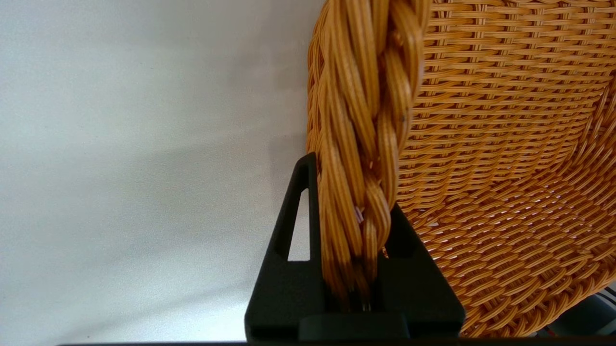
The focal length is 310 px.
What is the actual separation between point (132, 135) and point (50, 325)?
0.109 meters

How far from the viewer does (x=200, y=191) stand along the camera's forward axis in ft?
0.475

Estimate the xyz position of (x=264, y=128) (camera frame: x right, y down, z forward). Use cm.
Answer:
(-2.2, -2.2, 14.1)

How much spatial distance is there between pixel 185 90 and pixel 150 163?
0.113ft

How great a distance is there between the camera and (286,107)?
5.51 inches

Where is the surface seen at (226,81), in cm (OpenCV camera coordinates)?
(-3.4, -3.8, 12.2)

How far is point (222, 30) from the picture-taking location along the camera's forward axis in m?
0.112

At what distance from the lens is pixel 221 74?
0.120m

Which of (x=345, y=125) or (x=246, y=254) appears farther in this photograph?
(x=246, y=254)

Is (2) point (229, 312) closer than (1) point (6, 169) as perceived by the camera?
No

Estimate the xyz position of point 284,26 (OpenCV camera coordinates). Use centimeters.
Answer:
(-1.1, -5.9, 12.1)

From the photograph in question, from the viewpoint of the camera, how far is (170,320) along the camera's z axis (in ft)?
0.600

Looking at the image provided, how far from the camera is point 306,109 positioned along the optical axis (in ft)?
0.475

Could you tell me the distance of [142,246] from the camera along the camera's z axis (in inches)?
5.77

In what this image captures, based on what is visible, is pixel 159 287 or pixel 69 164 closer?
pixel 69 164

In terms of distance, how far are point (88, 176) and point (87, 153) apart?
0.033 ft

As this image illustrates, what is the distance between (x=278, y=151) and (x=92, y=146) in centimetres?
7.5

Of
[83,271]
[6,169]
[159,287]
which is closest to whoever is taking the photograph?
[6,169]

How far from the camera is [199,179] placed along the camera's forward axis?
0.141 meters

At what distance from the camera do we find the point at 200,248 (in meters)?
0.163

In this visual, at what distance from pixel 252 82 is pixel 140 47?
41 millimetres

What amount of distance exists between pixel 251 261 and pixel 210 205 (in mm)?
51

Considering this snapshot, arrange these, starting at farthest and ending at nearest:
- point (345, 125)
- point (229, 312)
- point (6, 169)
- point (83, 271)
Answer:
point (229, 312) → point (83, 271) → point (6, 169) → point (345, 125)
